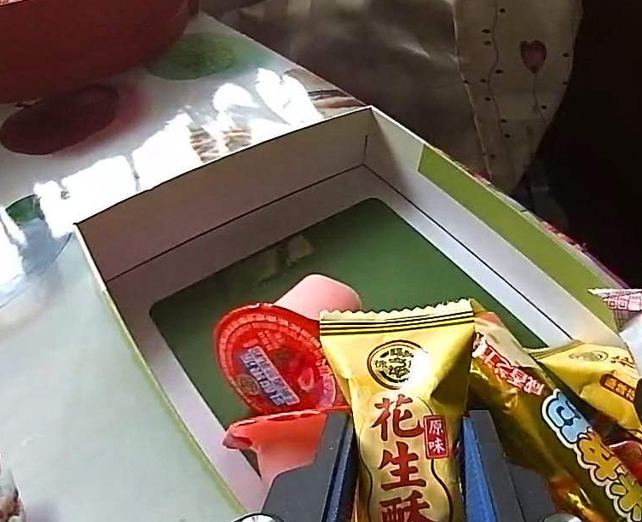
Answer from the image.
How much distance separates the camera from point <544, 123>?
57.8 cm
What's the distance to point <222, 70> from the camera position?
34.2 cm
Which is closer to where the photo was taken from, point <529, 378> or point <505, 240>?
Point <529, 378>
Please report the distance between the lens and point <506, 24>.
53.3 cm
Figure out whether point <610, 156> or point <397, 228> is nearer the camera.
Point <397, 228>
